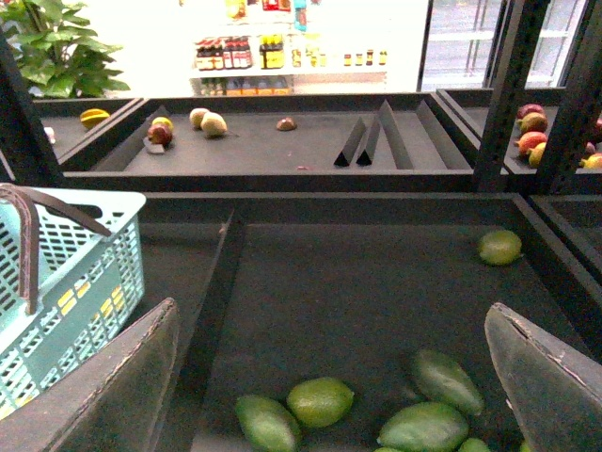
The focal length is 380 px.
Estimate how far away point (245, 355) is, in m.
0.580
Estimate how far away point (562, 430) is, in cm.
7.4
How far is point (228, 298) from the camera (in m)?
0.678
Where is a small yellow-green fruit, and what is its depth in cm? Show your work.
Position in the image: (499, 247)
Endpoints: (499, 230), (499, 265)
Span in pixels = 265 - 230 = 35 px
Real span ≈ 7.2 cm
Depth = focal length × real span / span in pixels = 380 × 7.2 / 35 = 78.2 cm
